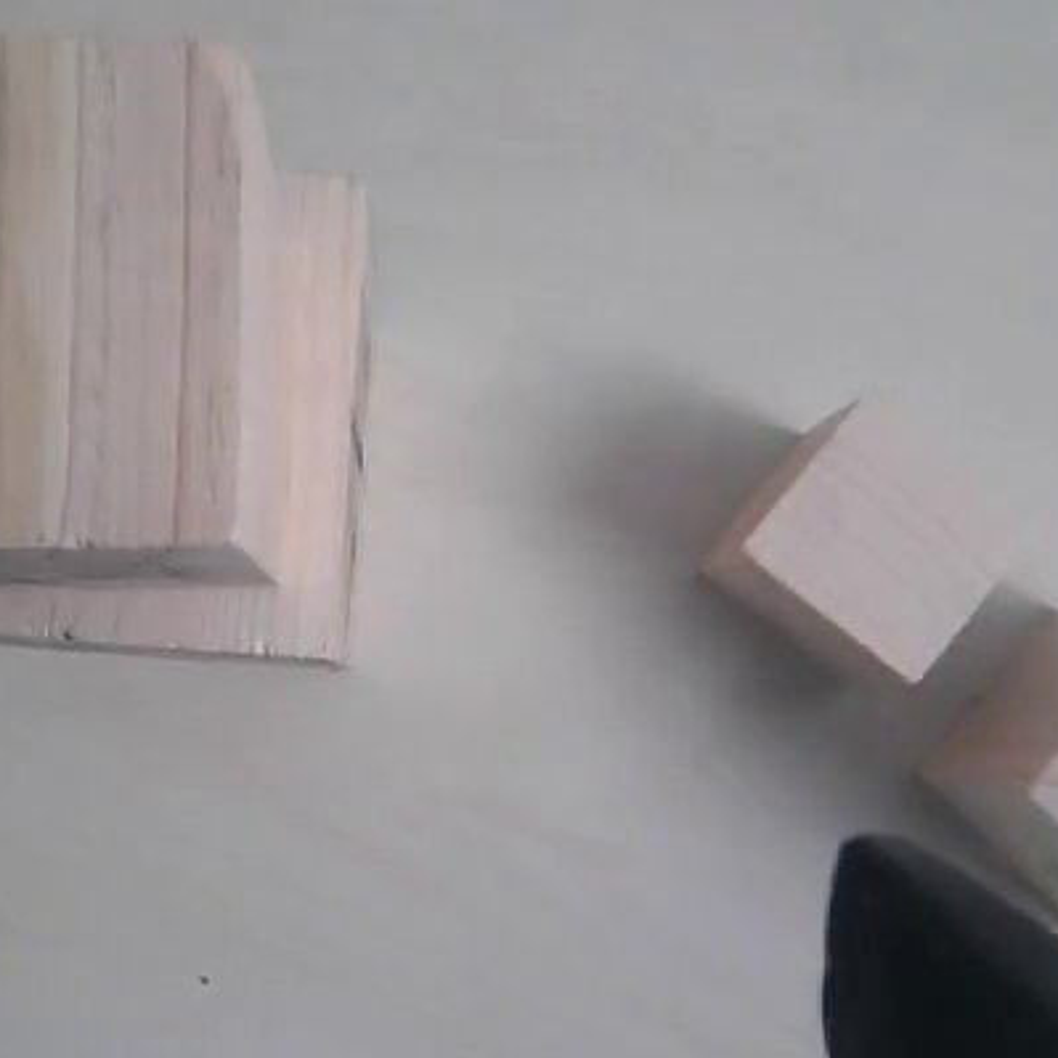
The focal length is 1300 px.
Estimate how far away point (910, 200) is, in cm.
29.1
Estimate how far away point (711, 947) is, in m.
0.278
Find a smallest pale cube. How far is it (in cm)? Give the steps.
Pixel: (863, 550)
Edge pixels: (797, 640), (936, 462)
Apparent size = √((936 − 797)² + (640 − 462)²) = 226 px
Physical size ≈ 4.3 cm
Distance from the camera = focal length × physical size ÷ apparent size = 1300 × 4.3 ÷ 226 = 24.7 cm
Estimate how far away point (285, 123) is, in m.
0.297
